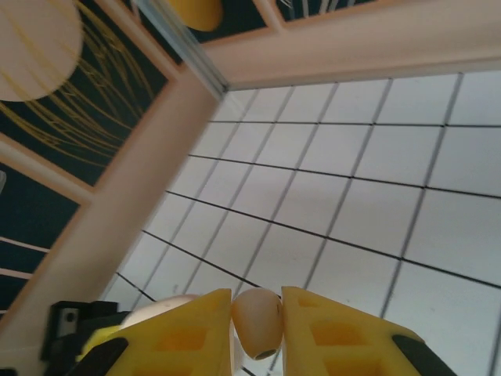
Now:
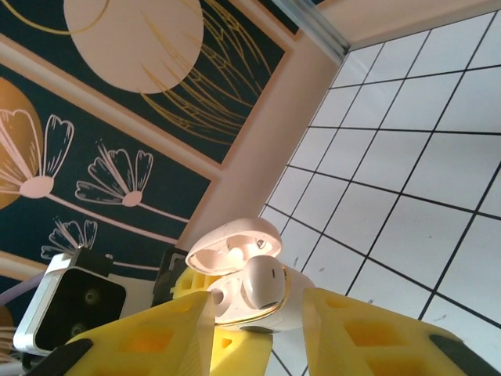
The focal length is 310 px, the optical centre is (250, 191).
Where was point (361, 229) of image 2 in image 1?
[238, 255]
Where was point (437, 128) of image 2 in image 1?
[300, 167]
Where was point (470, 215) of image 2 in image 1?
[322, 239]
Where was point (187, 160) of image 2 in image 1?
[52, 181]
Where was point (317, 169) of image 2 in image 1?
[197, 197]
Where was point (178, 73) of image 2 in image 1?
[46, 83]
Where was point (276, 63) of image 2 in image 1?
[158, 90]
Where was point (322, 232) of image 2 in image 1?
[202, 258]
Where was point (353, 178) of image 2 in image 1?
[231, 207]
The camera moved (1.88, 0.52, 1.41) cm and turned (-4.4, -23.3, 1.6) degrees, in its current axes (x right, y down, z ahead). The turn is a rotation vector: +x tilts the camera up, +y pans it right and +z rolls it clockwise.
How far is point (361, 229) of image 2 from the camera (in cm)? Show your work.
In image 1: (238, 255)
Lens distortion: small
Without the rotation = (238, 255) rotated by (4.4, 23.3, -1.6) degrees = (370, 232)
Parallax in x = 370 - 361 = 9 px, too small to triangulate
Depth ≈ 45.7 cm
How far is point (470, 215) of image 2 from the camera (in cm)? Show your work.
In image 1: (322, 239)
Lens distortion: small
Without the rotation = (322, 239) rotated by (4.4, 23.3, -1.6) degrees = (478, 218)
Parallax in x = 478 - 470 = 8 px, too small to triangulate
Depth ≈ 34.6 cm
